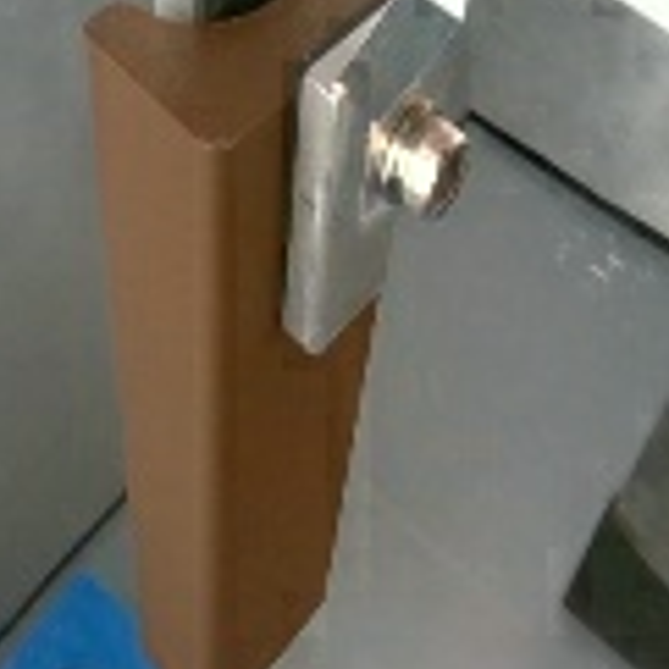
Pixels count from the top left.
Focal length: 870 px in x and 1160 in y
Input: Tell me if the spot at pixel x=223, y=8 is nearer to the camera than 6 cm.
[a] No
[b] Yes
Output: [a] No
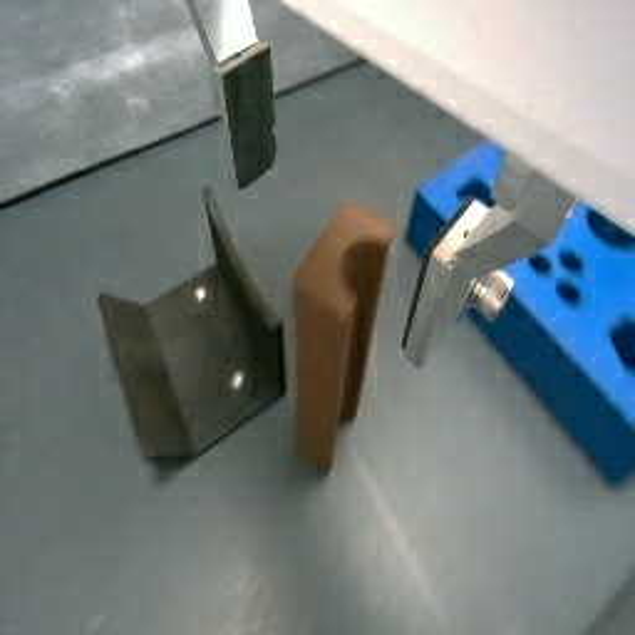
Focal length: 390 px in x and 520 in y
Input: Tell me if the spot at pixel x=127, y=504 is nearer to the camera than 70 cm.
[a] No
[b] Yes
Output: [b] Yes
